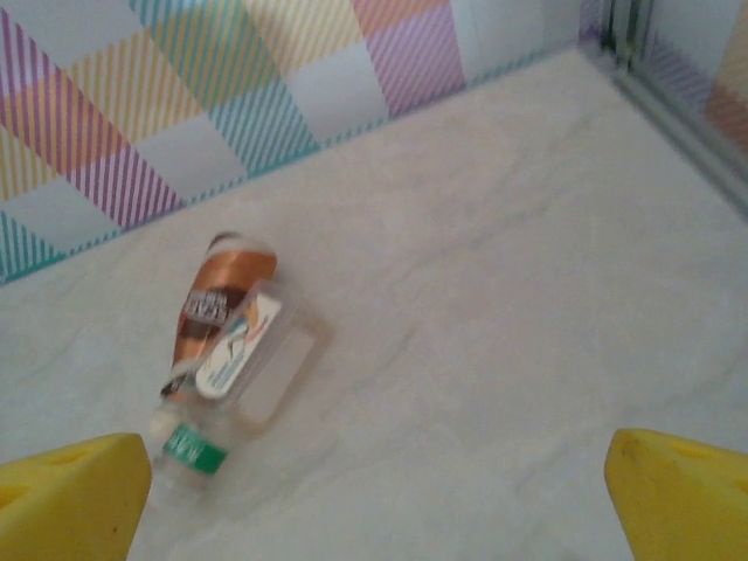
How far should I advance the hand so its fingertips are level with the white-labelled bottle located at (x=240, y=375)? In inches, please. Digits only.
6.9
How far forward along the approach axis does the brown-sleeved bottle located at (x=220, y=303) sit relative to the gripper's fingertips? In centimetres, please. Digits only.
23.7
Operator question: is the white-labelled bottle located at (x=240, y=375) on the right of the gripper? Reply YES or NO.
NO.
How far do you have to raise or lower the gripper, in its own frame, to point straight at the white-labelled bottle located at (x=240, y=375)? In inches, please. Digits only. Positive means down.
4.5
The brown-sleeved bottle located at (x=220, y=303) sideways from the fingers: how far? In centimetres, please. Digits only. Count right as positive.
-11.5
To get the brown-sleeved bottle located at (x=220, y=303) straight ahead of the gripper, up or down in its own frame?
down
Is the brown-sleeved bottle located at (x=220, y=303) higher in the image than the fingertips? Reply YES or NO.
YES.
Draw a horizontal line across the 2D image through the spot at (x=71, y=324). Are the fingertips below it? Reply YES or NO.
YES.
